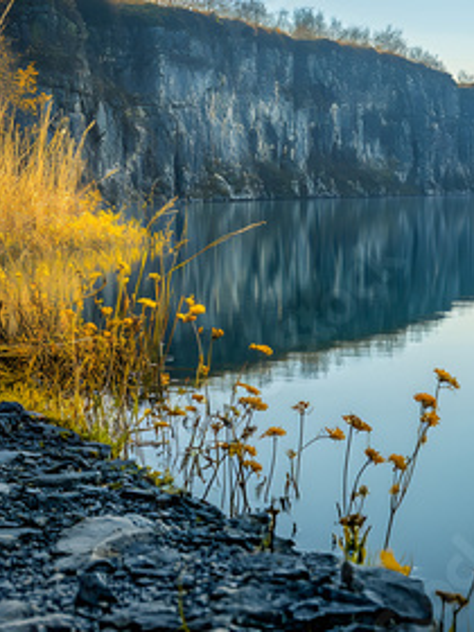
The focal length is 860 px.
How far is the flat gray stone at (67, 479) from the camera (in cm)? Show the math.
Edge pixels: (35, 478), (98, 478)
True size ≈ 24.5 cm
Size in the image = 98 − 35 = 63 px
Depth = focal length × true size ÷ size in the image = 860 × 24.5 ÷ 63 = 334.4 cm
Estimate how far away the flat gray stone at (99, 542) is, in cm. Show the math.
Edge pixels: (55, 561), (156, 525)
True size ≈ 34.0 cm
Size in the image = √((156 − 55)² + (561 − 525)²) = 107 px
Depth = focal length × true size ÷ size in the image = 860 × 34.0 ÷ 107 = 273.3 cm
